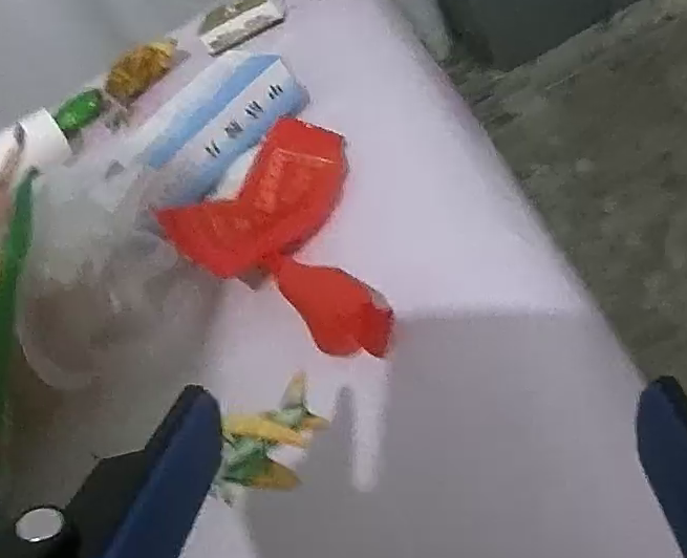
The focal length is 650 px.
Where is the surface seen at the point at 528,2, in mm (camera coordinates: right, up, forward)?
(331, 506, 1073)

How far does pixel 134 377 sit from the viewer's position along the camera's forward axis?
0.979 feet

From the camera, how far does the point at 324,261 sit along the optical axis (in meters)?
0.288

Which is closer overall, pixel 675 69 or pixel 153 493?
pixel 153 493

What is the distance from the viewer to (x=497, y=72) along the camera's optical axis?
1176 millimetres

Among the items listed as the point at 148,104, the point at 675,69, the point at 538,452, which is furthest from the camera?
the point at 675,69

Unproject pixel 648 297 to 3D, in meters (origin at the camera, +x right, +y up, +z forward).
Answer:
(0.374, -0.027, 0.735)

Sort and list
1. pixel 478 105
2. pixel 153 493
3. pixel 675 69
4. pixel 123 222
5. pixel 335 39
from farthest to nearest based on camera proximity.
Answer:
pixel 478 105 → pixel 675 69 → pixel 335 39 → pixel 123 222 → pixel 153 493

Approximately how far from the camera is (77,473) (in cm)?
27.4

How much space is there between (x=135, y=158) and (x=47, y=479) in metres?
0.183

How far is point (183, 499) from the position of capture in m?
0.095

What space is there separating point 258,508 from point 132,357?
0.410ft

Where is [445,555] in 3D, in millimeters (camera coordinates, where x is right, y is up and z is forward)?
(28, -82, 178)

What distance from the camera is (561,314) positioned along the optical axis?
0.752 feet

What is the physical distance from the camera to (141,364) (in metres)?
0.304

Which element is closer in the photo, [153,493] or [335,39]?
[153,493]

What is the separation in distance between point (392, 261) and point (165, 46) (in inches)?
15.22

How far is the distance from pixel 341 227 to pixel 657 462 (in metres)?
0.218

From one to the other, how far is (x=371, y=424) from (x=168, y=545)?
13.7 cm

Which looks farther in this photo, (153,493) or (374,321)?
(374,321)

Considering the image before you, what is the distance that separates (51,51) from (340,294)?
112.8 centimetres

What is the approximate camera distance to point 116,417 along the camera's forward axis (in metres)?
0.285

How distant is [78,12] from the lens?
42.22 inches
